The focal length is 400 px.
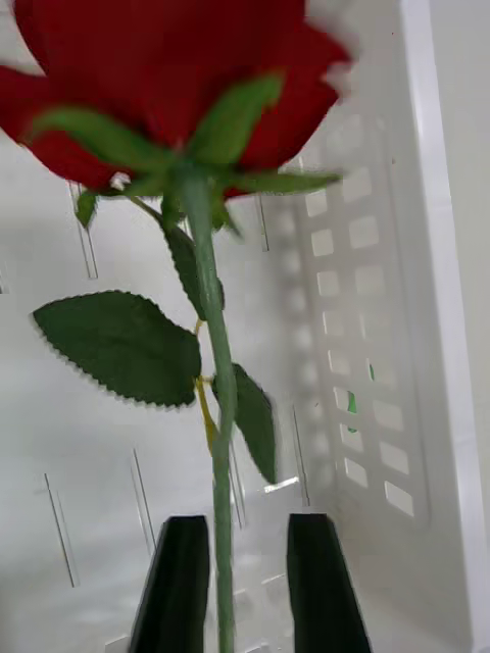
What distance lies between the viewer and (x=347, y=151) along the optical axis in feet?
0.675

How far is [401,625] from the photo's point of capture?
21.9 centimetres

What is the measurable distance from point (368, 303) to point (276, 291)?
0.219 ft

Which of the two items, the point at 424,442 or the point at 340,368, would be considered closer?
the point at 424,442

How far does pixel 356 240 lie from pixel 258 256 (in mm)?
68

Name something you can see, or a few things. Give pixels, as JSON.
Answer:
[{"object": "red flower", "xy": [174, 71]}]

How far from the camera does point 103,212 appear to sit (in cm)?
23.4

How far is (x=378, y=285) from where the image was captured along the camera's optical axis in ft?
0.677

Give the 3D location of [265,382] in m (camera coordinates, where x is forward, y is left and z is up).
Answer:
(0.265, -0.017, -0.036)

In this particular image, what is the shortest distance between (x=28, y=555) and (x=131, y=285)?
17.0 centimetres

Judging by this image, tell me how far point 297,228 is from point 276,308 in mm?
54

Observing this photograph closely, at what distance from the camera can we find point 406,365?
7.83 inches

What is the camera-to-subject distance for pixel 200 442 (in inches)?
10.14

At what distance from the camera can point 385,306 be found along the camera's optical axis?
0.672ft

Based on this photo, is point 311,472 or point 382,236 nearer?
point 382,236

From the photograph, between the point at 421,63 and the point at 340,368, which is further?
the point at 340,368

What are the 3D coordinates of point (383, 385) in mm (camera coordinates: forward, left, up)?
(218, -78, -31)

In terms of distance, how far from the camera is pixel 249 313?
0.855 feet
